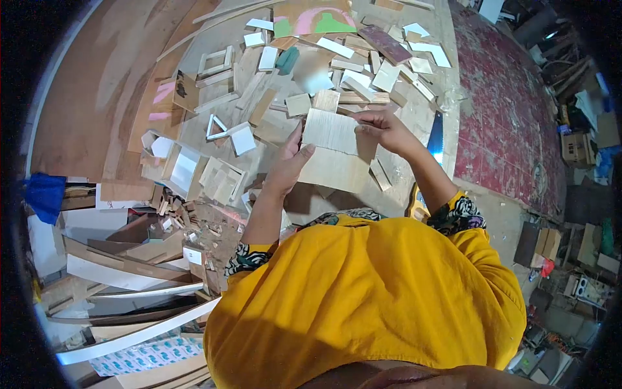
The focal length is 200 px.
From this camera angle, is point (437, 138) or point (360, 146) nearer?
point (360, 146)

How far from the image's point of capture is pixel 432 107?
0.545m

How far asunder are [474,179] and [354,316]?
1509 millimetres

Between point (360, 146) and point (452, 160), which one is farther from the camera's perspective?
point (452, 160)

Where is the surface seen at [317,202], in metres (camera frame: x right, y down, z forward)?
(-0.012, 0.004, 0.566)

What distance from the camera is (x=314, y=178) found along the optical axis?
1.183 feet

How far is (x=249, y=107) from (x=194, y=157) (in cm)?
24.2

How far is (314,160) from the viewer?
0.352 metres

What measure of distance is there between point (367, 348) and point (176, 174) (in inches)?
27.61

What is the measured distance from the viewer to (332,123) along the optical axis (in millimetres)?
332

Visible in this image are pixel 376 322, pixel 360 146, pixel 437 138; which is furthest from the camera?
pixel 437 138

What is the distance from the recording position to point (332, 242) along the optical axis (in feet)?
0.949

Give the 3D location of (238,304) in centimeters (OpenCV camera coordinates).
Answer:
(-10.4, 12.8, 20.8)

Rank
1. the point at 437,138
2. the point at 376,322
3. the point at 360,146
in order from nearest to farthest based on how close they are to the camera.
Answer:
the point at 376,322
the point at 360,146
the point at 437,138

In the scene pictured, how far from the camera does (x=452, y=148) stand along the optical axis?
560 millimetres

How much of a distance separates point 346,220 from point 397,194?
0.252 metres

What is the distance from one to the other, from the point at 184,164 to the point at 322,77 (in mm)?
528

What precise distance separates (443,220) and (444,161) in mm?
335

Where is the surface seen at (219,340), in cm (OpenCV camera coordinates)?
(-11.5, 15.6, 16.2)

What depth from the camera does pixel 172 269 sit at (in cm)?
118.4

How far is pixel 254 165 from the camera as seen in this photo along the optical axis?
0.558m

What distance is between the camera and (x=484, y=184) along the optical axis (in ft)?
3.885
